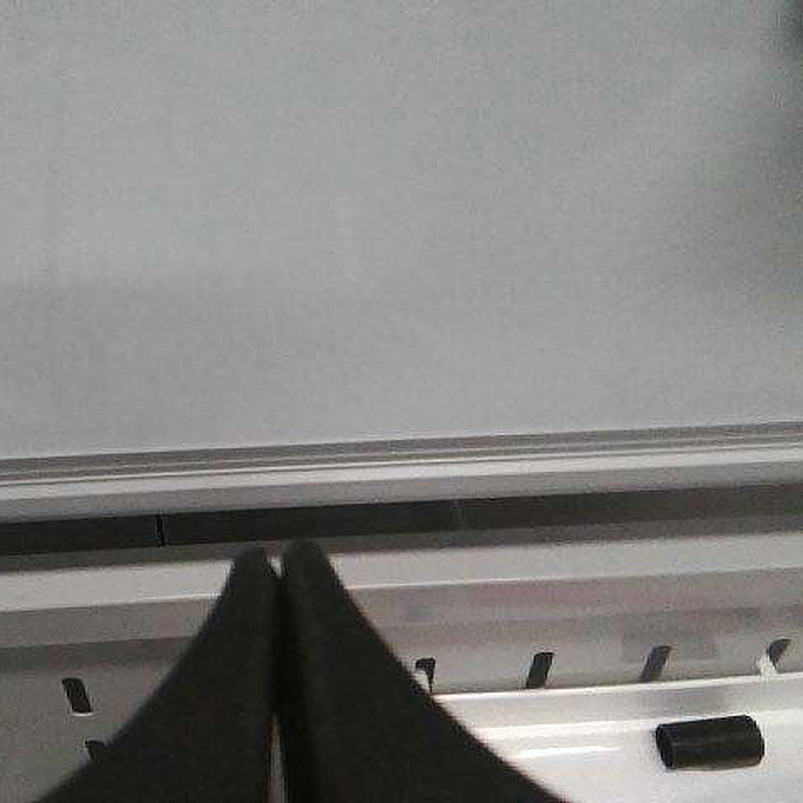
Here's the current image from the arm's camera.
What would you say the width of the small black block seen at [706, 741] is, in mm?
It's about 16 millimeters across.
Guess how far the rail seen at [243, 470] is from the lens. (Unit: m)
Maybe 0.234 meters.
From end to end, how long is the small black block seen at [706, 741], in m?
That's around 0.033 meters.
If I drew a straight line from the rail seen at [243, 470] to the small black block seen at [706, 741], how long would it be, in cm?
Just about 17.1 centimeters.
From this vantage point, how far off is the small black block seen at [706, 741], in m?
It's roughly 0.260 meters from the lens.
